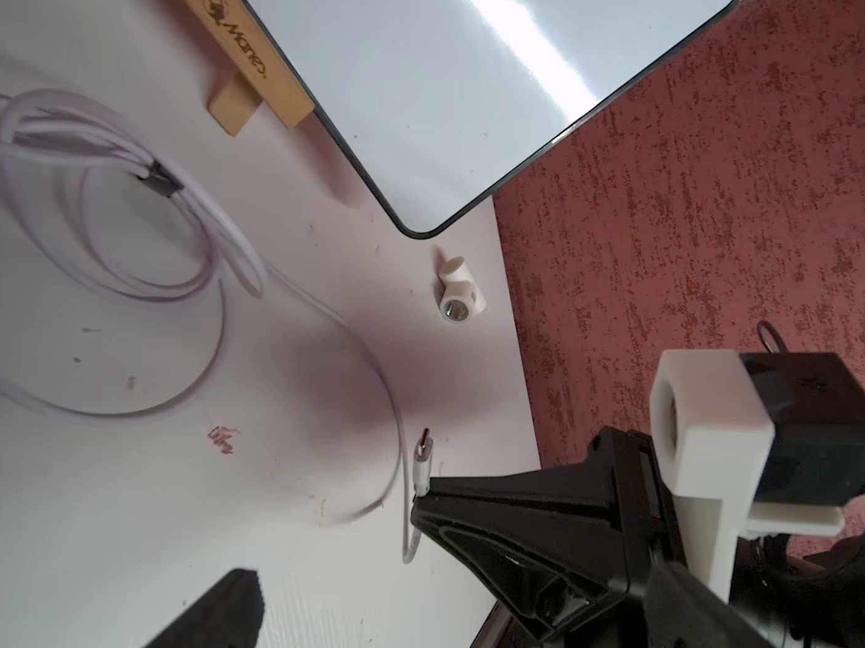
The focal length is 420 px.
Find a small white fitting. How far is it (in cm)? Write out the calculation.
Location: (461, 301)
Endpoints: (441, 266), (470, 318)
Size in the image = √((470 − 441)² + (318 − 266)²) = 60 px
Real size ≈ 6.6 cm
Distance = focal length × real size / size in the image = 420 × 6.6 / 60 = 46.2 cm
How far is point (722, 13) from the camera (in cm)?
30.1
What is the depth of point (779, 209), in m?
0.64
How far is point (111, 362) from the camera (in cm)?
17.9
